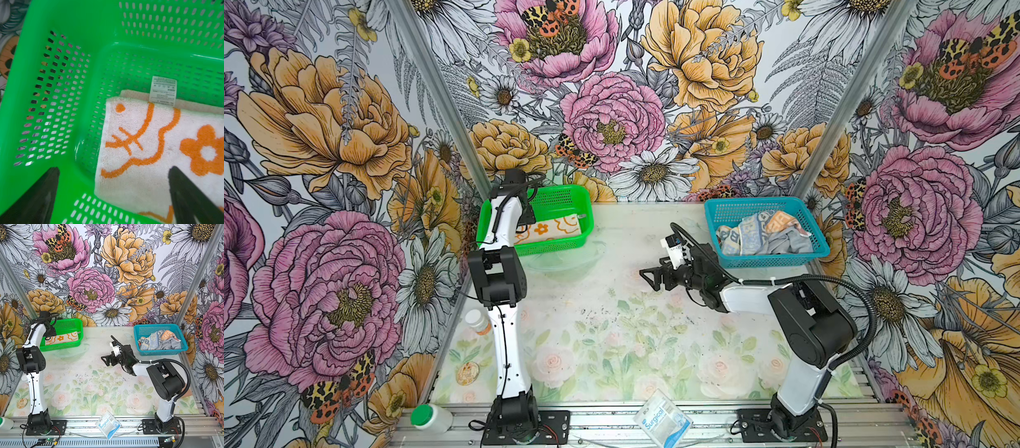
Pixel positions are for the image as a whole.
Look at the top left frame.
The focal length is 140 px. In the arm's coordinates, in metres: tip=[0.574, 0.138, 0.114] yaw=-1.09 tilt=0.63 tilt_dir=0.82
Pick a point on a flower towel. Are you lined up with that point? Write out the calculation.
Flower towel: at (219, 149)
Where the gripper would land if lowered vertically: (126, 151)
Offset right in the image ≈ 0.099 m
Offset up in the image ≈ 0.006 m
Image right, in the arm's axes = (cos(yaw), sin(yaw)) = (cos(-1.09), sin(-1.09)) = (0.462, -0.887)
Image up, in the arm's axes = (-sin(yaw), cos(yaw)) = (0.887, 0.462)
Move = offset right × image right + offset up × image up = 0.099 × (0.462, -0.887) + 0.006 × (0.887, 0.462) = (0.051, -0.085) m
Goal = tip + move = (0.574, 0.138) + (0.051, -0.085) = (0.625, 0.053) m
Length of the move = √(0.051² + (-0.085)²) = 0.099 m
Lined up (within 0.02 m)? 0.099 ≥ 0.02, so no
